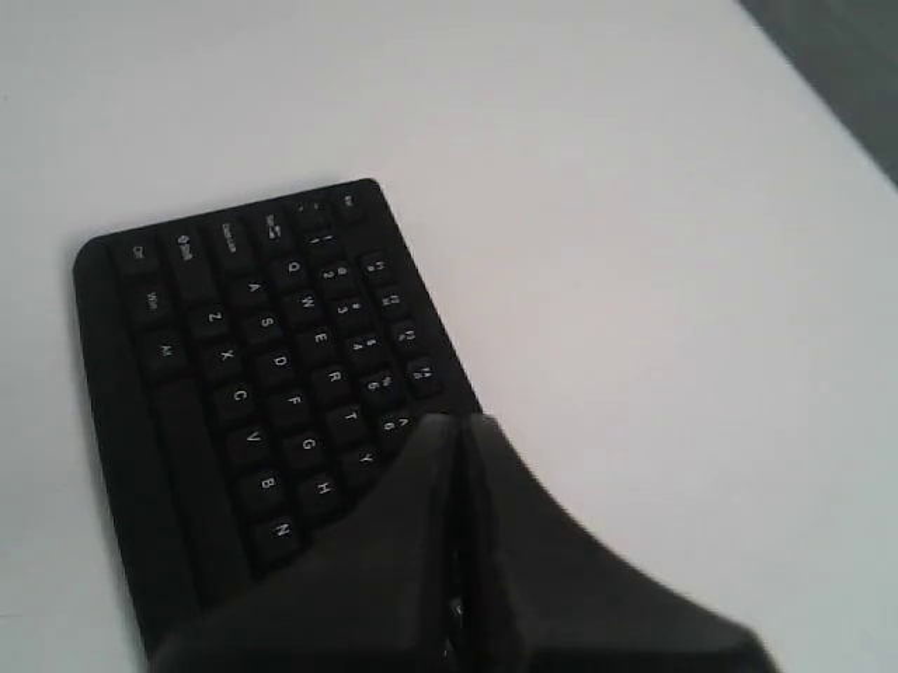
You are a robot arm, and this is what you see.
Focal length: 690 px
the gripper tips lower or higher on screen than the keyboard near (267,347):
lower
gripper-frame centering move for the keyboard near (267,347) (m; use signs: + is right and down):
-0.077, 0.044
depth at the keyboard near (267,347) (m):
0.294
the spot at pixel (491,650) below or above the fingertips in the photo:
below
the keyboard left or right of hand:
left
